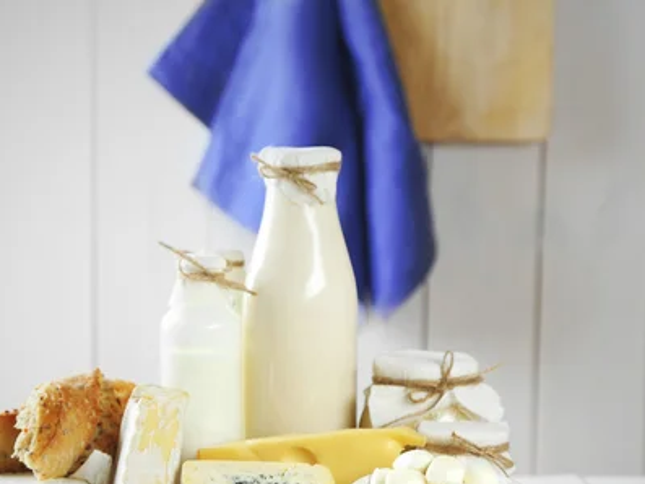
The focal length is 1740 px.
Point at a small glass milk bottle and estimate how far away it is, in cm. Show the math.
Pixel: (203, 353)
Edges: (197, 255), (212, 445)
Size in pixels = √((212 − 197)² + (445 − 255)²) = 191 px
Actual size ≈ 13.8 cm
Distance from the camera = focal length × actual size ÷ size in pixels = 1740 × 13.8 ÷ 191 = 125.7 cm
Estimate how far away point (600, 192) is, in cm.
164.2
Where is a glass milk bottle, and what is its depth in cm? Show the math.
Pixel: (299, 302)
Edges: (299, 150), (299, 432)
Size in pixels = 432 − 150 = 282 px
Actual size ≈ 21.0 cm
Distance from the camera = focal length × actual size ÷ size in pixels = 1740 × 21.0 ÷ 282 = 129.6 cm
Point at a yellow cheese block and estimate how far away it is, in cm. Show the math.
Pixel: (325, 450)
Edges: (199, 453), (424, 444)
Size in pixels = √((424 − 199)² + (453 − 444)²) = 225 px
Actual size ≈ 16.2 cm
Distance from the camera = focal length × actual size ÷ size in pixels = 1740 × 16.2 ÷ 225 = 125.3 cm
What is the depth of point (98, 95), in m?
1.633
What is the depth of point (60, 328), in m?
1.655
